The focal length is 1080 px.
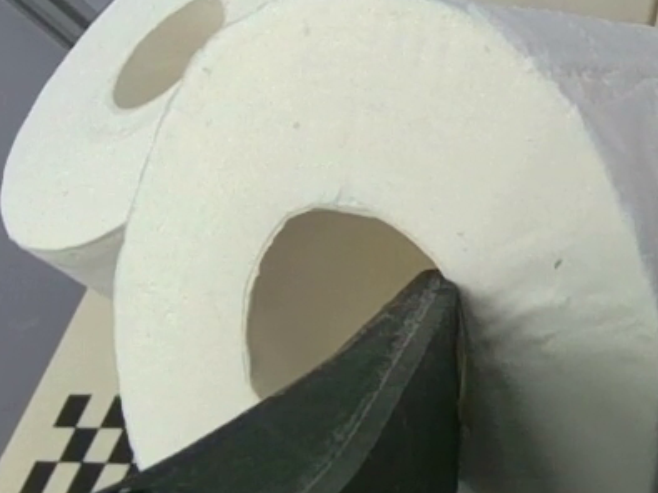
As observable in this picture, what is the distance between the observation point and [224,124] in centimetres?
16.2

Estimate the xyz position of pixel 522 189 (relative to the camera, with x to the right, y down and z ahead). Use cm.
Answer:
(2.3, -0.7, 12.8)

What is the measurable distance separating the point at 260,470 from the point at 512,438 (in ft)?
0.191

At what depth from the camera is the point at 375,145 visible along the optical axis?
143mm

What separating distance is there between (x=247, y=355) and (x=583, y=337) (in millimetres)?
56

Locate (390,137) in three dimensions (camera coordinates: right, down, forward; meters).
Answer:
(0.008, -0.014, 0.141)

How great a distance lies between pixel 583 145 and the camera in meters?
0.121

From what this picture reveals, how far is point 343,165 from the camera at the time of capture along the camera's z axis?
0.483 ft

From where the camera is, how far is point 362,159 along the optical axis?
14.5 centimetres

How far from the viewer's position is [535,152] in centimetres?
12.6

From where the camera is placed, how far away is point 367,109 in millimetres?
144

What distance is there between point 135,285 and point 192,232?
0.049 ft

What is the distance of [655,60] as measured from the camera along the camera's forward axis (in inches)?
5.66

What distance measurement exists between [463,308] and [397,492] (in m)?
0.043

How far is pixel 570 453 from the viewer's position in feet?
0.422

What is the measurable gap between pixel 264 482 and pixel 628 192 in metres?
0.059

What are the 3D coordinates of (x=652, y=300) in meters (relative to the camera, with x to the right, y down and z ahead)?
(0.036, 0.006, 0.118)
